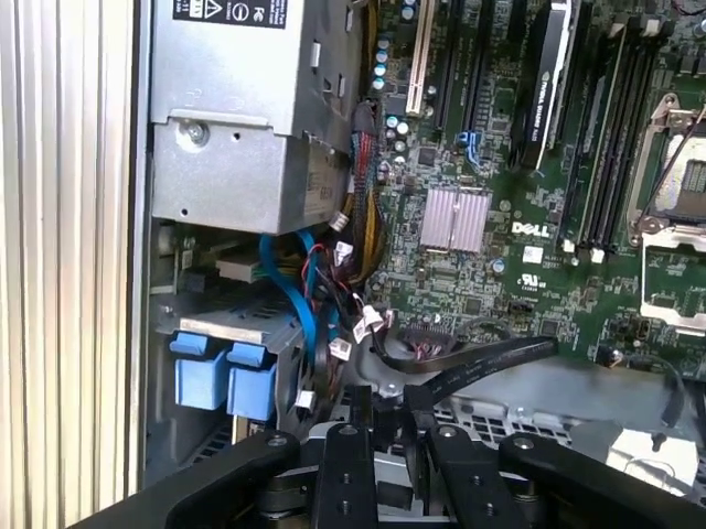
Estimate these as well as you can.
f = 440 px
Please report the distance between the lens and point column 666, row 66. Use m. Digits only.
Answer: 0.281
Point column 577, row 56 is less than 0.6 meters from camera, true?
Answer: Yes
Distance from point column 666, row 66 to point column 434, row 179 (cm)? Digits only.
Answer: 16.4
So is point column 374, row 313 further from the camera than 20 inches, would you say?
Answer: No
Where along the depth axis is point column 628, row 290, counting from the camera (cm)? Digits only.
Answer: 31.2
